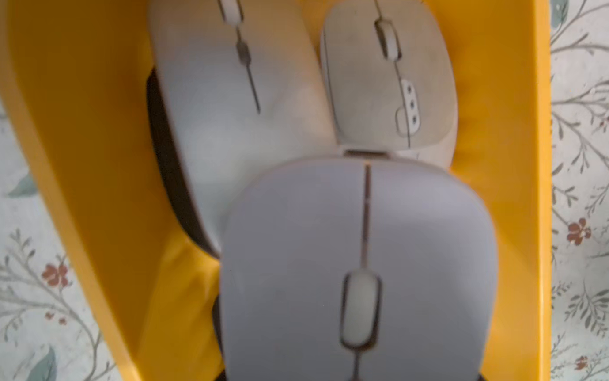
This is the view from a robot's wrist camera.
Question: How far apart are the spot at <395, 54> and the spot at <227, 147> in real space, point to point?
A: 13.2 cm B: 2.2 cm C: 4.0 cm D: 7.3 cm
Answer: D

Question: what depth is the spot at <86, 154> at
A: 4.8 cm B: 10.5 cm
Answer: B

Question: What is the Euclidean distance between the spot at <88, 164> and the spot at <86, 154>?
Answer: 0.3 cm.

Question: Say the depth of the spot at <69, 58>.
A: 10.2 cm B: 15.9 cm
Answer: A

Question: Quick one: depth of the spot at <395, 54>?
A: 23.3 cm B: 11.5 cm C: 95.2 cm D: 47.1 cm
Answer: B

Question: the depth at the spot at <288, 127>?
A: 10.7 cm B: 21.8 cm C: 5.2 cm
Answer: A

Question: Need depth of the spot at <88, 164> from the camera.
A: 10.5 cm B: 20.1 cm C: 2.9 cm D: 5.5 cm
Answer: A

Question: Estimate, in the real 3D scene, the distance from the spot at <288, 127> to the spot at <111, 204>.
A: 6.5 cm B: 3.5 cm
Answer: A

